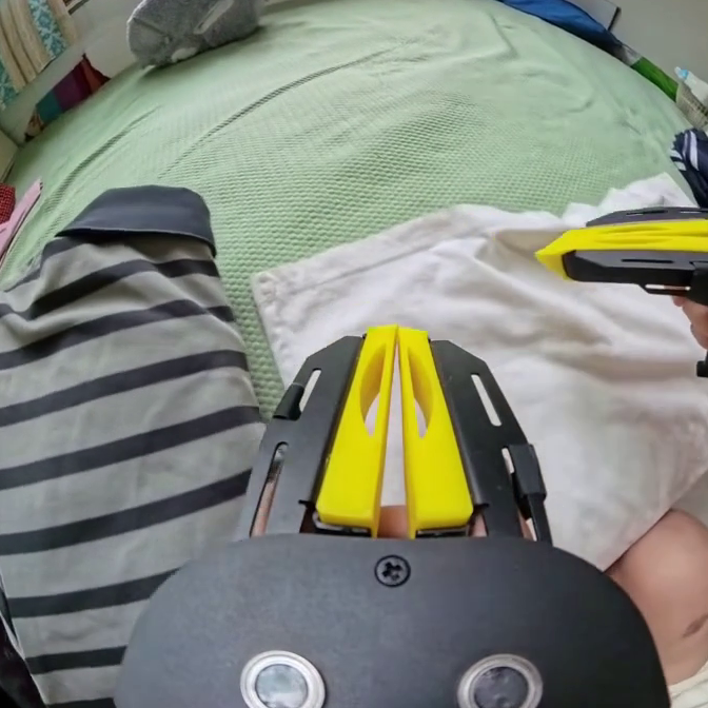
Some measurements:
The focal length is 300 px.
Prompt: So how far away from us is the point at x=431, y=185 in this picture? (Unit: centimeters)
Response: Roughly 29.4 cm from the viewpoint.

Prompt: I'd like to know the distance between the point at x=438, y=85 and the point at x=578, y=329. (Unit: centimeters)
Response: That's roughly 43.1 cm.

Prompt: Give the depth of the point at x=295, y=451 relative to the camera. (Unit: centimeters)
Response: Close to 7.7 cm.

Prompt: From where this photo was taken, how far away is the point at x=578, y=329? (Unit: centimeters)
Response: Its depth is about 22.9 cm.

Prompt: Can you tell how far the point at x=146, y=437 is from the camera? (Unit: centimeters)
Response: It's about 15.2 cm away.

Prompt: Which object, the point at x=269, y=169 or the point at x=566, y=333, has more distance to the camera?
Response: The point at x=269, y=169 is deeper.

